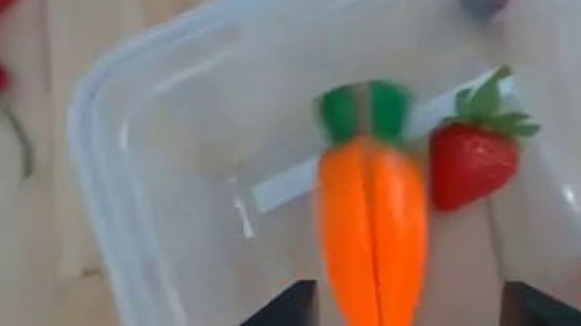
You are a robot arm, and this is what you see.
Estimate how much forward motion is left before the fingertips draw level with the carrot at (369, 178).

About 6.7 cm.

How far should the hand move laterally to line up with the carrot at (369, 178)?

Should be 1.2 cm to the left.

